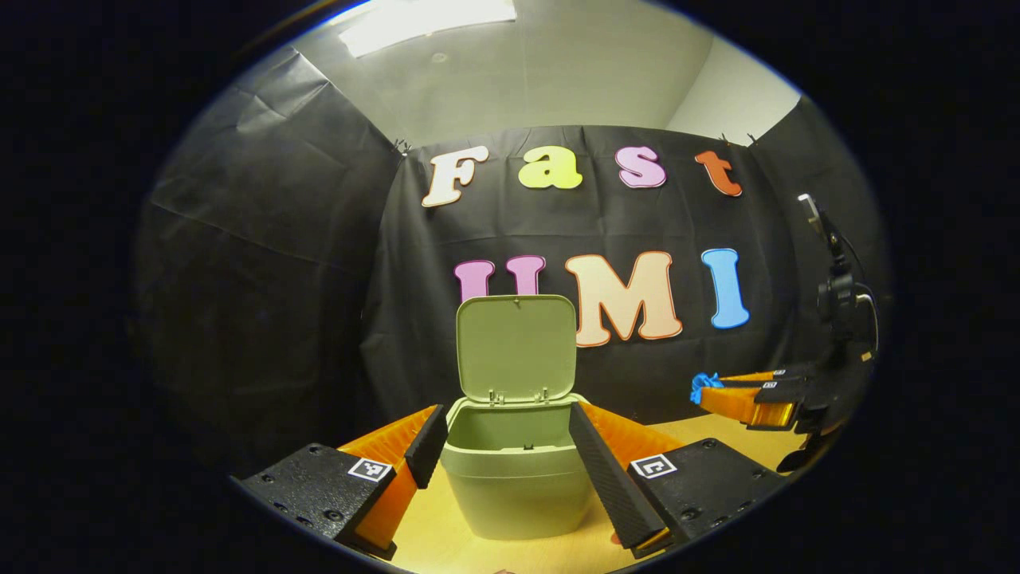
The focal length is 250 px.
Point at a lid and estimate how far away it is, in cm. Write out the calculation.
Position in the image: (515, 328)
Edges: (457, 350), (575, 347)
Span in pixels = sqrt((575 - 457)**2 + (350 - 347)**2) = 118 px
Actual span ~ 18.4 cm
Depth = focal length * actual span / span in pixels = 250 * 18.4 / 118 = 39.0 cm
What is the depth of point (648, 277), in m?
0.667
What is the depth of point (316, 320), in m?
0.569
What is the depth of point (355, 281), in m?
0.744
